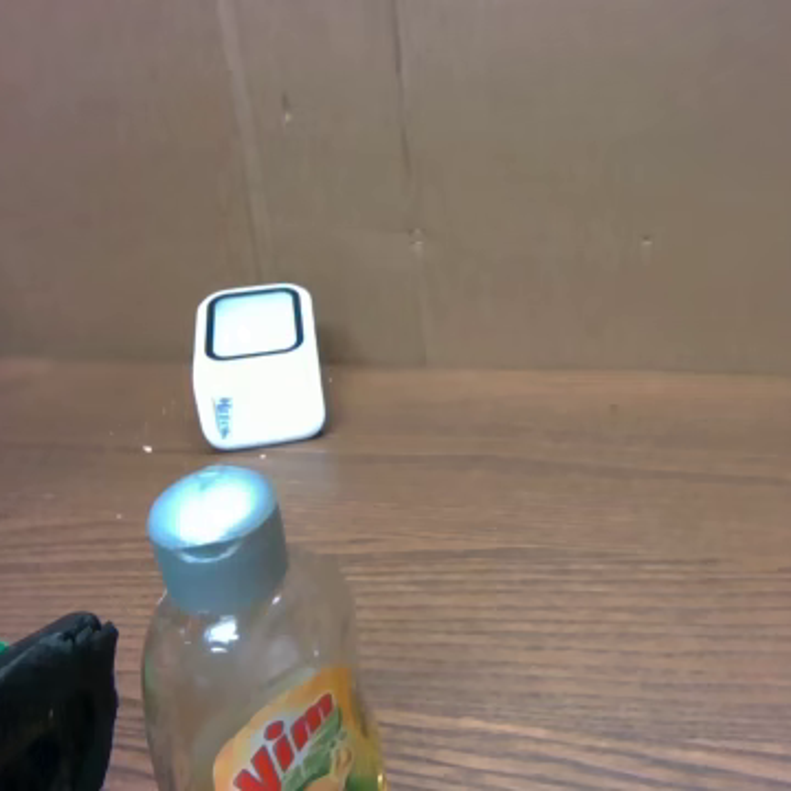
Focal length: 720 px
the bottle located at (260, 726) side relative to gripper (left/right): left
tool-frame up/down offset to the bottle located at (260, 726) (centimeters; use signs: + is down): 8.3
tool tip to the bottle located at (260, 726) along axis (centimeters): 5.8
